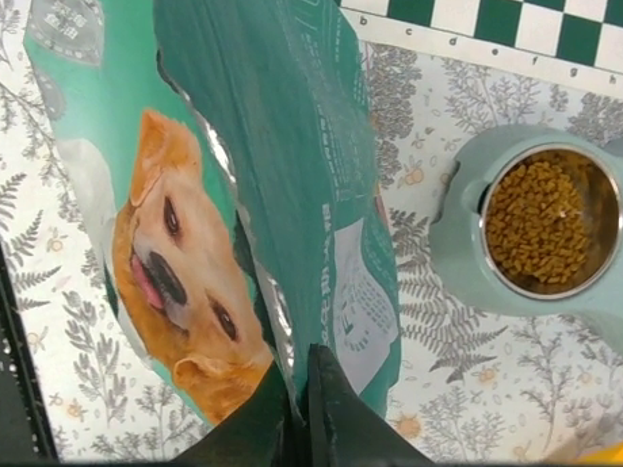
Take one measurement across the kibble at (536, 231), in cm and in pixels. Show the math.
Real size ~ 10.8 cm
Edges: (533, 288), (542, 151)
Apparent size = sqrt((542 - 533)**2 + (288 - 151)**2) = 137 px
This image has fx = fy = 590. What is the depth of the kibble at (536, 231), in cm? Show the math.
Depth = focal length * real size / apparent size = 590 * 10.8 / 137 = 46.5 cm
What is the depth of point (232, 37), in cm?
12.3
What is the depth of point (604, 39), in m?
0.491
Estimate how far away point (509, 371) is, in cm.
51.1
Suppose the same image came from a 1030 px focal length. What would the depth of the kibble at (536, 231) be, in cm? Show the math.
Depth = focal length * real size / apparent size = 1030 * 10.8 / 137 = 81.2 cm
